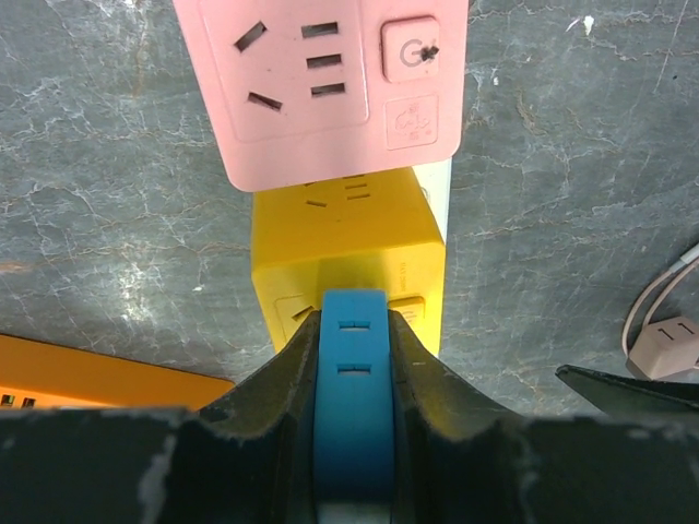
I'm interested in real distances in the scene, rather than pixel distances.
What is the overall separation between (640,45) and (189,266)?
0.771 ft

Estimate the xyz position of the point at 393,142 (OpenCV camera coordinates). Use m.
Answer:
(0.011, -0.029, 0.115)

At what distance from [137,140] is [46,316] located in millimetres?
121

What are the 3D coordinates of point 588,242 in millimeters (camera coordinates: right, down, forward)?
(143, -11, 279)

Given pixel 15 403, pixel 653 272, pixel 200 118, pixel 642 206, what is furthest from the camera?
pixel 653 272

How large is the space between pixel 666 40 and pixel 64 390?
337mm

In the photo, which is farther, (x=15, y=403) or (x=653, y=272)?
(x=653, y=272)

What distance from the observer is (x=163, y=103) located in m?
0.189

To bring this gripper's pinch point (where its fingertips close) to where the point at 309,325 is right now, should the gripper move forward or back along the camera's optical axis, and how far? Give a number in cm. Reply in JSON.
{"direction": "back", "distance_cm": 2.2}

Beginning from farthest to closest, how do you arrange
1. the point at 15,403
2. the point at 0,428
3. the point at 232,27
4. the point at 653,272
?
the point at 653,272
the point at 15,403
the point at 232,27
the point at 0,428

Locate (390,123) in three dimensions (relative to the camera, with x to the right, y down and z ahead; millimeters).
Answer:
(10, -33, 112)

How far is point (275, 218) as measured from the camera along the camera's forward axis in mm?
150

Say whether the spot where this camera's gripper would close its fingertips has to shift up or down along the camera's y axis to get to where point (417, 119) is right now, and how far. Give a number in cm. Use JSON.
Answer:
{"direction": "up", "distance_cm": 5.3}

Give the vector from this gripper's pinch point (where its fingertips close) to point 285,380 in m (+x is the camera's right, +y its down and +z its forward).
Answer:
(-0.014, 0.004, -0.058)

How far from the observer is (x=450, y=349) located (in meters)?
0.327

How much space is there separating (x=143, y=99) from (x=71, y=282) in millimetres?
109

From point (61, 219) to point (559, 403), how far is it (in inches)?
15.50

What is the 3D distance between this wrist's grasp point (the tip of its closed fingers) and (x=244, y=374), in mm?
184

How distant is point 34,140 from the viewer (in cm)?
19.1

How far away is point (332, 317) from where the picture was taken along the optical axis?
119mm

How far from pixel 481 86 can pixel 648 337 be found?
24.7 cm

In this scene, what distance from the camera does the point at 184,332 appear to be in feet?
0.904

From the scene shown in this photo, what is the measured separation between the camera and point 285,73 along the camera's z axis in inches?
3.96

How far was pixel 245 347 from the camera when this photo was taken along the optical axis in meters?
0.293

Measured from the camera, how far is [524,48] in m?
0.196

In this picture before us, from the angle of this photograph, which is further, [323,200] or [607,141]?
[607,141]
